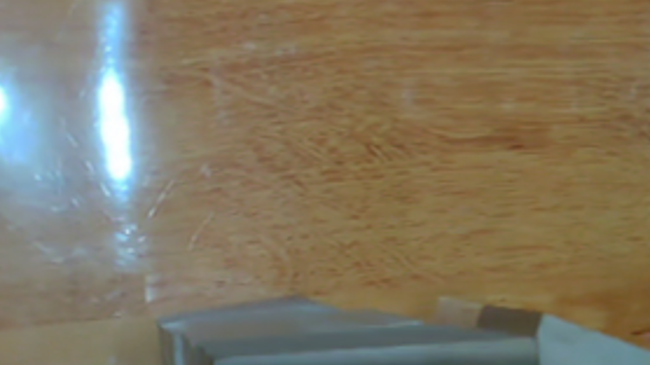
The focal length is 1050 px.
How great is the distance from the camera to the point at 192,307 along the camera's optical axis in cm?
43.1

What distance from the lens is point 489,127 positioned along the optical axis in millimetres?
461

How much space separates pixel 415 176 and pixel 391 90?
38 mm

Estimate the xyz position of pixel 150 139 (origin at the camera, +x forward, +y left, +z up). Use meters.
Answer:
(0.431, 0.072, 0.018)

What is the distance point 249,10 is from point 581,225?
0.167 metres

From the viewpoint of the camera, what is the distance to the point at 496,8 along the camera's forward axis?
0.466 meters

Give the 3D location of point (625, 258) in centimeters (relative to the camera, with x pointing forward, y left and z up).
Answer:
(47.0, -12.6, -3.2)

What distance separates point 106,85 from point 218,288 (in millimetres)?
96

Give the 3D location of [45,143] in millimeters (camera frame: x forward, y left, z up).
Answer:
(422, 114, 16)

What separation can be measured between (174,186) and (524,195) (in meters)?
0.149

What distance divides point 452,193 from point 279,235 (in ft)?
0.249

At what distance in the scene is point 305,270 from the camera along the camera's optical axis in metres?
0.441

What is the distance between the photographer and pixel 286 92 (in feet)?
1.457

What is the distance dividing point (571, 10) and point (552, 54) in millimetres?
21

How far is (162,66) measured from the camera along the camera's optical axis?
43.4 centimetres

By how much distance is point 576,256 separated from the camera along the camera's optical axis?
1.526ft

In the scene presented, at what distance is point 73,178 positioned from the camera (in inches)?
16.68

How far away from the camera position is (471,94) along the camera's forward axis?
0.461 meters
